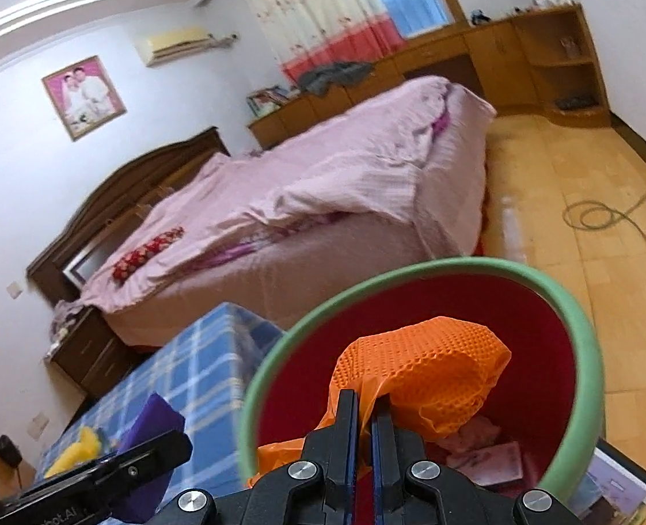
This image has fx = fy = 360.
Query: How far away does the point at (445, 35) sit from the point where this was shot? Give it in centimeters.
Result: 230.5 cm.
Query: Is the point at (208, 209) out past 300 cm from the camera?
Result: No.
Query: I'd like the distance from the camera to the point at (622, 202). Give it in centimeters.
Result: 101.9 cm.
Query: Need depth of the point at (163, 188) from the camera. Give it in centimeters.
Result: 256.9 cm.
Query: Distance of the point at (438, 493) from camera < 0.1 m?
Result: Yes.
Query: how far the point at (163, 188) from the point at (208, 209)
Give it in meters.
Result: 1.024 m.
